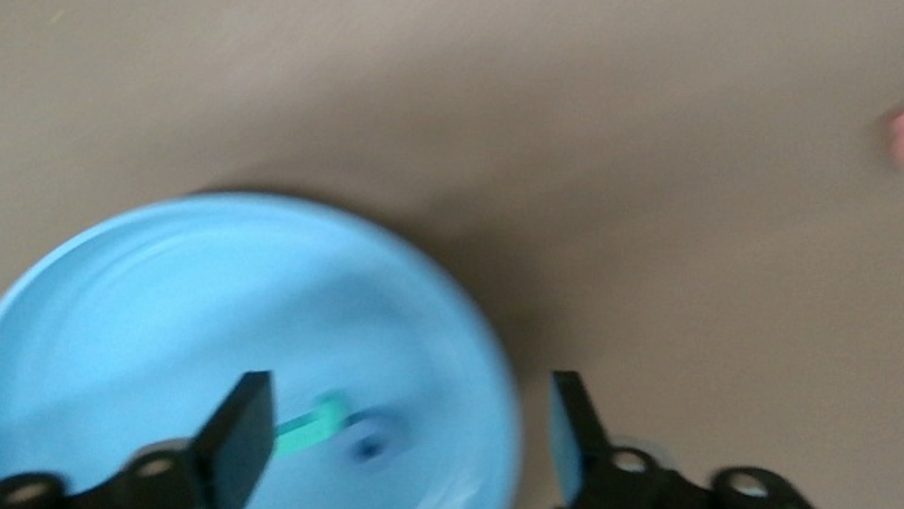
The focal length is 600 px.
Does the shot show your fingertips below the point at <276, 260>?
yes
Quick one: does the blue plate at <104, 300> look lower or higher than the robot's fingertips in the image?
higher
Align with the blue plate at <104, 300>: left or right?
left
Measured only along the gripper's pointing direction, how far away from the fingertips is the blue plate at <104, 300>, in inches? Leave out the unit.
2.0
